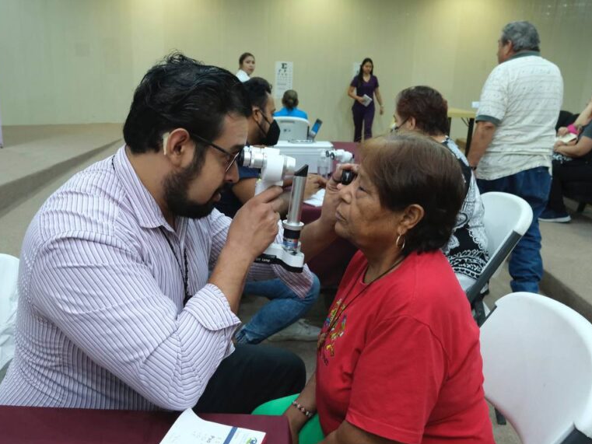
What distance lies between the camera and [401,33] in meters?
8.30

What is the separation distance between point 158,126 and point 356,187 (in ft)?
1.48

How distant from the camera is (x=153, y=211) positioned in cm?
102

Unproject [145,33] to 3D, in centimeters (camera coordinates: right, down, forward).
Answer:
(-238, -298, 741)

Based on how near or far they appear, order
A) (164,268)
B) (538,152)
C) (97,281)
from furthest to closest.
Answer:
(538,152) → (164,268) → (97,281)

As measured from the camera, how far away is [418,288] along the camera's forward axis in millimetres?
883

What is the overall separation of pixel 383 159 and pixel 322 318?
1.85 m

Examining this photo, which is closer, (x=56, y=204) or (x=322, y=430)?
(x=56, y=204)

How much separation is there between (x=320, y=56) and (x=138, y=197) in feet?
25.4

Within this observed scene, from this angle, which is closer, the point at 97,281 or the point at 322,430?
the point at 97,281

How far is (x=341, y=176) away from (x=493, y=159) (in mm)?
1987

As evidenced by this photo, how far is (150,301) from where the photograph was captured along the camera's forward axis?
2.81 feet

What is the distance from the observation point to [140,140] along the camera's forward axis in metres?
1.02

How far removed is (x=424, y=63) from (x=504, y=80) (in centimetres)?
618

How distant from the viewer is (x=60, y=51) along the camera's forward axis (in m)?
7.01

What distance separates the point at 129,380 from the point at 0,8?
298 inches

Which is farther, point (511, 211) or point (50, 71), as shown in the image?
point (50, 71)

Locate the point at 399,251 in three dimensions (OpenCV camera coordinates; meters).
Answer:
(0.23, 0.07, 1.06)

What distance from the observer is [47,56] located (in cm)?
694

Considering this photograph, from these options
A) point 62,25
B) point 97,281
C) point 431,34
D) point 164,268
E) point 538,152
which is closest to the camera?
point 97,281

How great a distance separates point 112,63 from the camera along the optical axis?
7347 mm

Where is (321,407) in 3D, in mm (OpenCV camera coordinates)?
(58, 423, 1087)

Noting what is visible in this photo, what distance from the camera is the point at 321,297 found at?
2.91m
